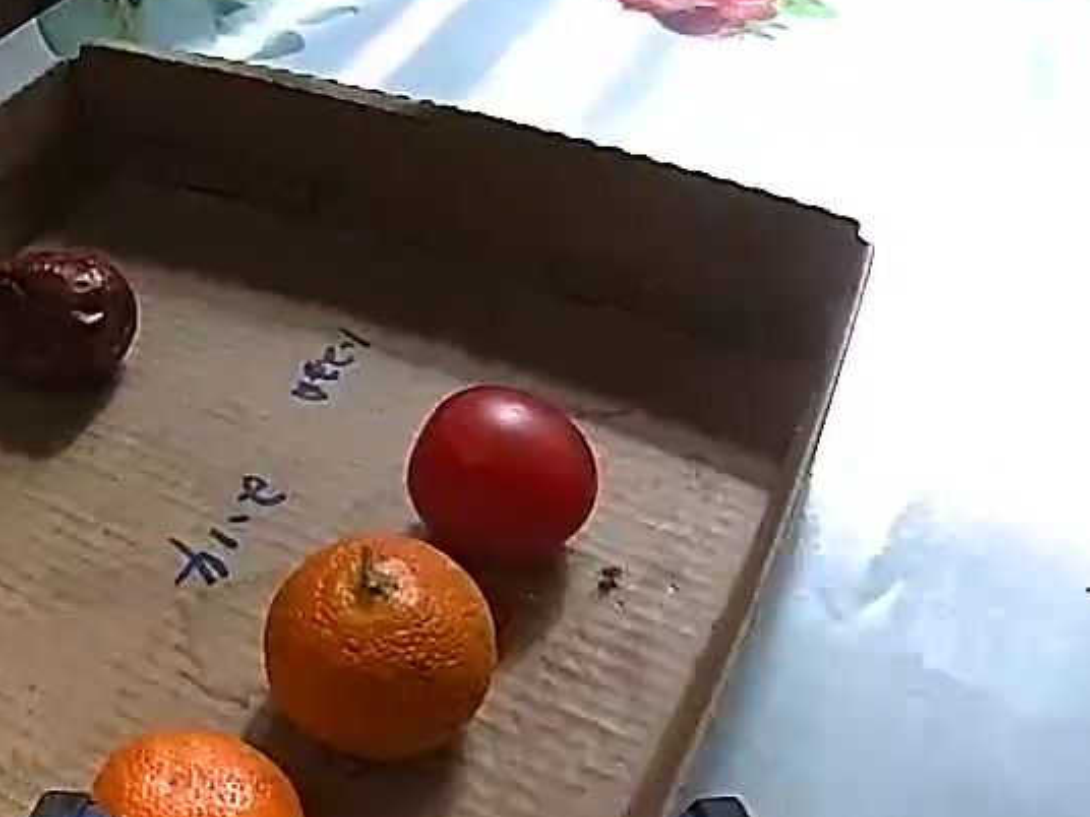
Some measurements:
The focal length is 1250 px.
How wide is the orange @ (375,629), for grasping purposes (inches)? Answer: 1.4 inches
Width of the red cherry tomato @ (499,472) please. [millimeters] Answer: 32 millimeters
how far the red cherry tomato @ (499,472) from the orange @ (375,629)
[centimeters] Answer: 4.0 centimeters
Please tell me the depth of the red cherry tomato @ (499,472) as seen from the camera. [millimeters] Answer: 207 millimeters
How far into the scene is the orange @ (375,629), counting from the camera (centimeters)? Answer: 18.1 centimeters
